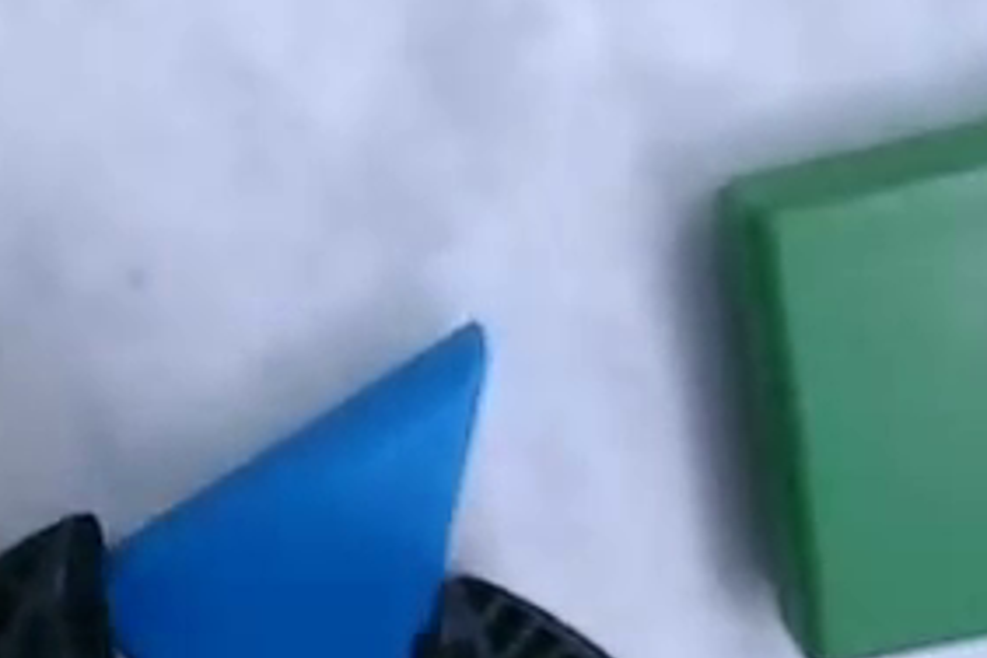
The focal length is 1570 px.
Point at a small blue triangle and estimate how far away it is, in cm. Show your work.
Location: (271, 600)
Opposite edges: (117, 552), (424, 624)
Span in pixels = sqrt((424 - 117)^2 + (624 - 552)^2) = 315 px
Actual span: about 2.3 cm
Depth = focal length * actual span / span in pixels = 1570 * 2.3 / 315 = 11.5 cm
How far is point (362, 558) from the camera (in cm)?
11.4
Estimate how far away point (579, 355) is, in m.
0.111
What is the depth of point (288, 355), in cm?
11.2
